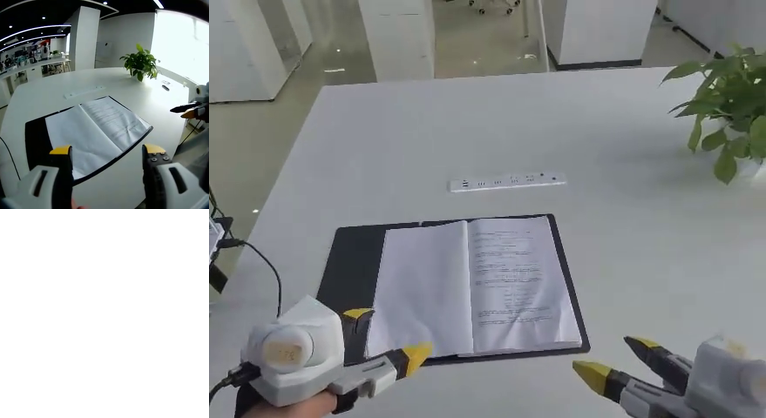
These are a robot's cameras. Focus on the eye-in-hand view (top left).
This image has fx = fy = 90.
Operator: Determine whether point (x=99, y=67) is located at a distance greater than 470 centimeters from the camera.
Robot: no
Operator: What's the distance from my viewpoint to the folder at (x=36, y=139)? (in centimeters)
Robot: about 25.3 centimeters
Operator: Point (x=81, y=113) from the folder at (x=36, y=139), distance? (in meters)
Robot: about 0.224 meters
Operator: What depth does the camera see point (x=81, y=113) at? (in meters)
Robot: about 0.391 meters
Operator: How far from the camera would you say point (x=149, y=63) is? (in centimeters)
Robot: about 73.3 centimeters
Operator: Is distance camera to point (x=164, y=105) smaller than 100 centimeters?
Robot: yes
